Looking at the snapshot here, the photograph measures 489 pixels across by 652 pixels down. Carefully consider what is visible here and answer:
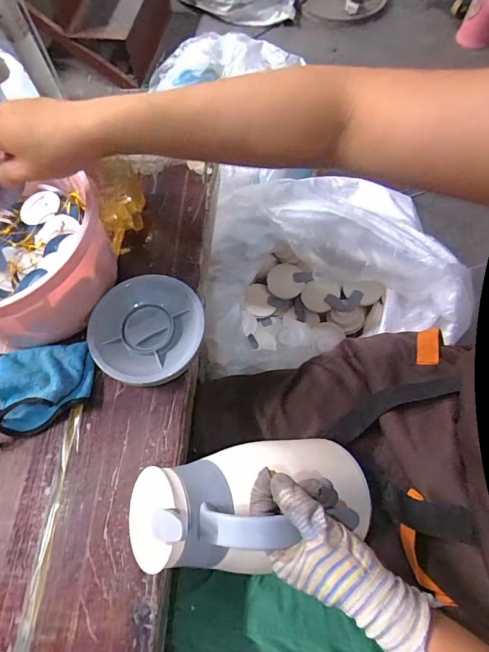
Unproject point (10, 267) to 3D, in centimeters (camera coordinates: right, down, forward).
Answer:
(-27.5, -6.9, 46.3)

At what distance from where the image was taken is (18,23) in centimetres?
68.3

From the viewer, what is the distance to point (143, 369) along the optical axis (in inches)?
17.79

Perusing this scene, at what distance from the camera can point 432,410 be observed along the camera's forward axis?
1.423 feet

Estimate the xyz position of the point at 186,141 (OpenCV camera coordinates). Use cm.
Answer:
(-5.0, -15.8, 33.8)

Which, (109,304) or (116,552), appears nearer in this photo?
(116,552)

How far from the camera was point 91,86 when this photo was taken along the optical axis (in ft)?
6.080

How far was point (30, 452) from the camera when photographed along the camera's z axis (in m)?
0.448

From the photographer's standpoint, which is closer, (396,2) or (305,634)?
(305,634)

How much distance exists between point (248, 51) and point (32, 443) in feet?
3.756

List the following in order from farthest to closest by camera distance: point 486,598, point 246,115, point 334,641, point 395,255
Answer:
point 395,255, point 334,641, point 486,598, point 246,115

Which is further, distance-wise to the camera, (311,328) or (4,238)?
(311,328)

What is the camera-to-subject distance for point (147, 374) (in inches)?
17.65

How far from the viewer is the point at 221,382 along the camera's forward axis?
22.91 inches

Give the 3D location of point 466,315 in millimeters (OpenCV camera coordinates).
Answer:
(370, -17, 655)

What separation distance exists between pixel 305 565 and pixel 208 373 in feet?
1.365

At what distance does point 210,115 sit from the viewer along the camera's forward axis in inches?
12.68

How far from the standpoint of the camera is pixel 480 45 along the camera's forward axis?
5.950ft

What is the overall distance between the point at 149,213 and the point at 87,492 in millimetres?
373

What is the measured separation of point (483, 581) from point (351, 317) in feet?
1.922

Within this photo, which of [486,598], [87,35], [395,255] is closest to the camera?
[486,598]

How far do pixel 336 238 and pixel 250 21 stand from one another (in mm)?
1958

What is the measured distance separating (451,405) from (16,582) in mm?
485
